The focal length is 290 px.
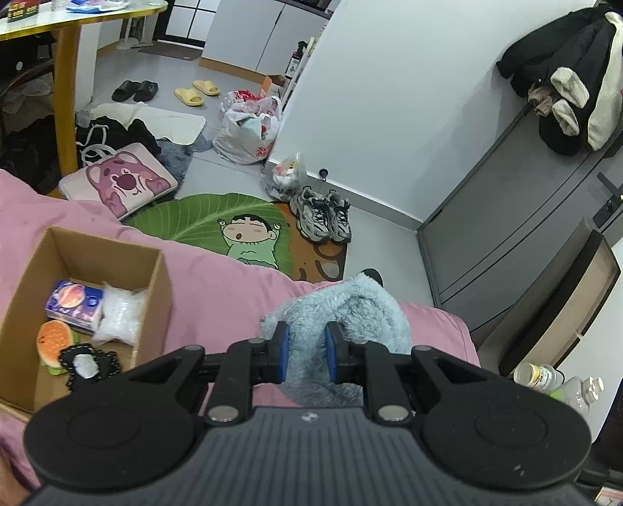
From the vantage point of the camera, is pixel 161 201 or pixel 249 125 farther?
pixel 249 125

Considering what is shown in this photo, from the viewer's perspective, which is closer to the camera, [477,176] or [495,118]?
[495,118]

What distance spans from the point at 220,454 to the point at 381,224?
1.502 m

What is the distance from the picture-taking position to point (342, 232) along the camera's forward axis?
1.186 metres

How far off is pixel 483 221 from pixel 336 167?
28.97 inches

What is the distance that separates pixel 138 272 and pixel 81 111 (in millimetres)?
1458

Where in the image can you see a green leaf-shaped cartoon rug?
(218, 222)

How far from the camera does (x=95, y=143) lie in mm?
834

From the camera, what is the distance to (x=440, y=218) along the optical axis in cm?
142.5

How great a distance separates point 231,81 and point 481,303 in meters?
2.168

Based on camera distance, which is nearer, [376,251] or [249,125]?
[249,125]

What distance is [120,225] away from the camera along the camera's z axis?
0.363 meters

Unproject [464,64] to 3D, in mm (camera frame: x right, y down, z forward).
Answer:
(642, -806, 854)

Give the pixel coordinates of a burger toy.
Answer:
[55,343]

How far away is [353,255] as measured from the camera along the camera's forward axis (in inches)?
49.23

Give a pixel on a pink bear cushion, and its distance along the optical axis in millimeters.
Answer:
(121,183), 816 millimeters

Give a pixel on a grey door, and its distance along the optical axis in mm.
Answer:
[526, 218], 901 mm

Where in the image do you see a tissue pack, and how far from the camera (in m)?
(74, 304), 0.243 m

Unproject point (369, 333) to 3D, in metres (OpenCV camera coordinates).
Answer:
(0.031, 0.037, 0.142)

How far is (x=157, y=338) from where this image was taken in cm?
25.6

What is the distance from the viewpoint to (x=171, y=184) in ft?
3.165

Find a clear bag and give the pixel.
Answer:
(121, 315)

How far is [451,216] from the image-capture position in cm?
135.8
